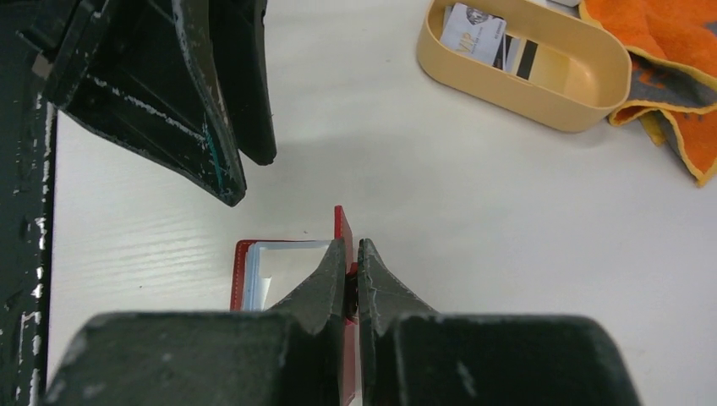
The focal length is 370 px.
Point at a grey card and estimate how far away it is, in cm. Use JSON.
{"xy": [471, 32], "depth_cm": 34.7}
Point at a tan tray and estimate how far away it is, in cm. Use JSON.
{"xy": [583, 114], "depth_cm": 31.1}
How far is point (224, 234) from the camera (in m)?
0.267
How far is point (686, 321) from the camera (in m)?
0.287
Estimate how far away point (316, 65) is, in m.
0.335
